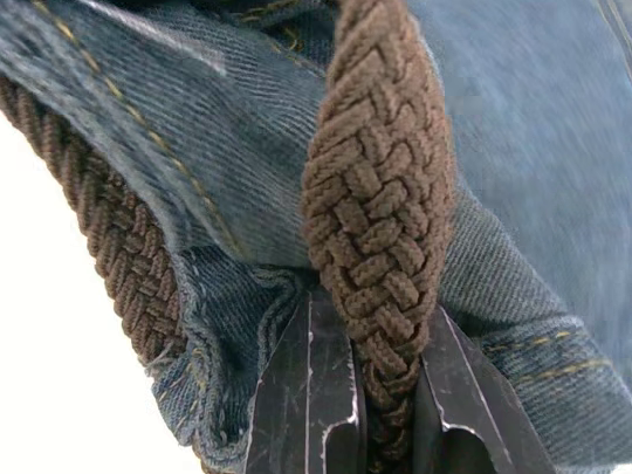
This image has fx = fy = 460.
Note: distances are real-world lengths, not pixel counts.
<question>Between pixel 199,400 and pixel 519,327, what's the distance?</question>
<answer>66 millimeters</answer>
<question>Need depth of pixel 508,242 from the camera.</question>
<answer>96 millimeters</answer>
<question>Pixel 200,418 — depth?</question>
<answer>93 millimeters</answer>
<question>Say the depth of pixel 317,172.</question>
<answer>63 millimeters</answer>
